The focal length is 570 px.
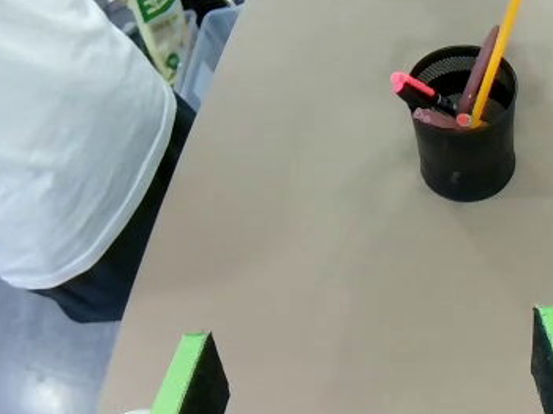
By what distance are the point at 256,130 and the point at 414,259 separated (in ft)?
0.699

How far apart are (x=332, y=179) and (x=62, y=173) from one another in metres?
0.314

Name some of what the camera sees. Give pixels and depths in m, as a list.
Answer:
- yellow-orange pencil-like pen (496,52): 0.371 m

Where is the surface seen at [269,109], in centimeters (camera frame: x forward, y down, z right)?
(57.3, -9.7, -0.8)

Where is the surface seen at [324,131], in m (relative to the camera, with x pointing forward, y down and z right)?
(0.538, -0.071, 0.045)

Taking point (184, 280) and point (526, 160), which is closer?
point (526, 160)

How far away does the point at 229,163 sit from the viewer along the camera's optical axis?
1.826ft

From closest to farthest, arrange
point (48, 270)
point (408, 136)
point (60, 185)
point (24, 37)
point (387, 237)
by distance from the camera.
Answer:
1. point (387, 237)
2. point (408, 136)
3. point (24, 37)
4. point (60, 185)
5. point (48, 270)

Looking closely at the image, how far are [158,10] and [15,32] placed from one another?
4.435 feet

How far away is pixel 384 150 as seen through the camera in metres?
0.505

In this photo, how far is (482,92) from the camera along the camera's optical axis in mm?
371

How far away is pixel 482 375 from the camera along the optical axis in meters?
0.384

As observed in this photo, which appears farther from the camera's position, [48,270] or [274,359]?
[48,270]

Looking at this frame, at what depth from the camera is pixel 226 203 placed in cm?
53.5

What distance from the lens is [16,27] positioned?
21.06 inches

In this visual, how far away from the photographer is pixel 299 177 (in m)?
0.521

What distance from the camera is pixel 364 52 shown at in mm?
571

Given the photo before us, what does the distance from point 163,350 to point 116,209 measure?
10.45 inches
